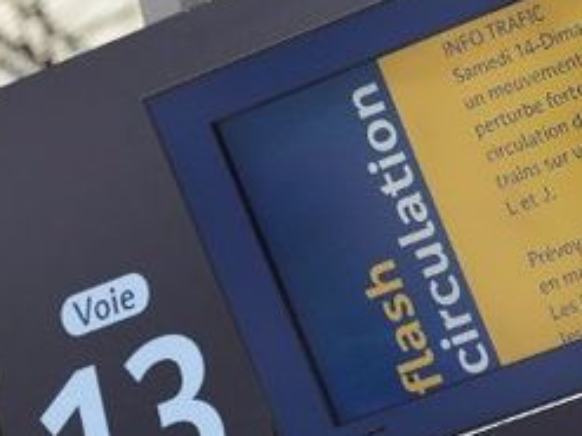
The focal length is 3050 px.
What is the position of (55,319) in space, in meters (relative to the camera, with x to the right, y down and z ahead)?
(-0.53, 0.23, 6.79)

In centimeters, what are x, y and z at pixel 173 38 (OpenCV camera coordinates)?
(-26, -39, 668)

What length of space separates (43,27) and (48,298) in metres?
21.5

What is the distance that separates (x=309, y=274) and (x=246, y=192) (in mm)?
235

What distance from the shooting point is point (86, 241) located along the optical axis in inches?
266

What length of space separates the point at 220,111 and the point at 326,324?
0.51 metres

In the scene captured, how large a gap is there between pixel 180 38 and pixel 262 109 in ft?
1.25

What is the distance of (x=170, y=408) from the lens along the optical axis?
21.6 ft

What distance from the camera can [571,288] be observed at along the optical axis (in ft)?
20.0

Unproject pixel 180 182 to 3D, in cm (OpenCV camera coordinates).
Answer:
(-24, -8, 648)

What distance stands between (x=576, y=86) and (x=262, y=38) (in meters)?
0.76

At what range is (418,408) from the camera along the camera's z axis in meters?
6.17

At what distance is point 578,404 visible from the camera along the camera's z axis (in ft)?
20.1

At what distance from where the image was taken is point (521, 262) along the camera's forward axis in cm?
614

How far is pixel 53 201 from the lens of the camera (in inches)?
270

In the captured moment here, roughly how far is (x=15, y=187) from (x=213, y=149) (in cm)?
70

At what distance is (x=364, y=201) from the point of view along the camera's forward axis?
6263mm

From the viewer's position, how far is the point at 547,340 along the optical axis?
6106 millimetres
